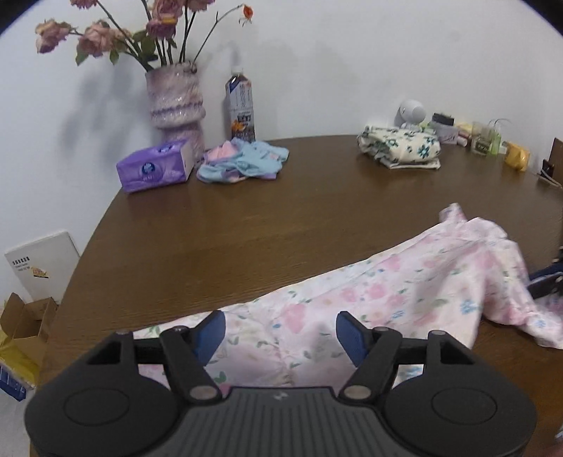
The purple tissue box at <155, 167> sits 17 inches from the camera.
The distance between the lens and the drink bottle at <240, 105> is 21 inches.
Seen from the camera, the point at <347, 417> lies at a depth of 2 inches.
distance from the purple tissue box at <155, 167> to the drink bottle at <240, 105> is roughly 10 inches
